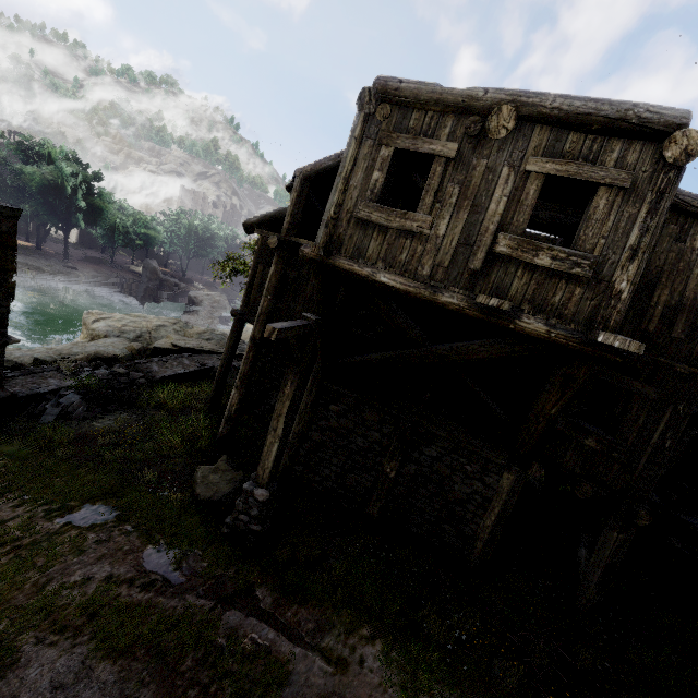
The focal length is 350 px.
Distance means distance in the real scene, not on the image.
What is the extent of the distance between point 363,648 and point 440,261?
616 centimetres

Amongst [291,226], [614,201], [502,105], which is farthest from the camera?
[291,226]

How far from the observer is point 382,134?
577 centimetres

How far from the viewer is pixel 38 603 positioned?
480 centimetres

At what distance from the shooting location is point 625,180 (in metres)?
4.64

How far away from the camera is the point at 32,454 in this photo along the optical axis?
8242mm

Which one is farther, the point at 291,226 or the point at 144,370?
the point at 144,370

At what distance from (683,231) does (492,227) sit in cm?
409

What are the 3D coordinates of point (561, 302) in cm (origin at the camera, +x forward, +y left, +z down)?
(504, -307, -67)

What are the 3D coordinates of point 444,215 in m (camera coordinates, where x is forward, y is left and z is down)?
(5.52, -1.51, -2.11)

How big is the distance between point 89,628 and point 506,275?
25.3 ft

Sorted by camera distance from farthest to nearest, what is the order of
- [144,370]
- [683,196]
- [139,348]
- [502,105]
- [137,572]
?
[139,348] → [144,370] → [683,196] → [137,572] → [502,105]

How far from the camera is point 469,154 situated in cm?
539

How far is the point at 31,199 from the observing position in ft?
132

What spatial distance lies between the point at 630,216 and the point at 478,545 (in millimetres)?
6887

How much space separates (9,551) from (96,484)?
188cm

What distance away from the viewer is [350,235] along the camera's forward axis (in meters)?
6.14

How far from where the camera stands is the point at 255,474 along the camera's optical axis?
6973mm

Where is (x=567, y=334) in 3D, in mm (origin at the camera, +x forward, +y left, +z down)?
(4918, -3081, -207)

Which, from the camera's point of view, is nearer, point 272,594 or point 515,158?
point 515,158

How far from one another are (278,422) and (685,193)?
853 cm

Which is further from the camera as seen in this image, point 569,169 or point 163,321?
point 163,321

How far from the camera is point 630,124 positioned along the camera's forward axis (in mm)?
4617
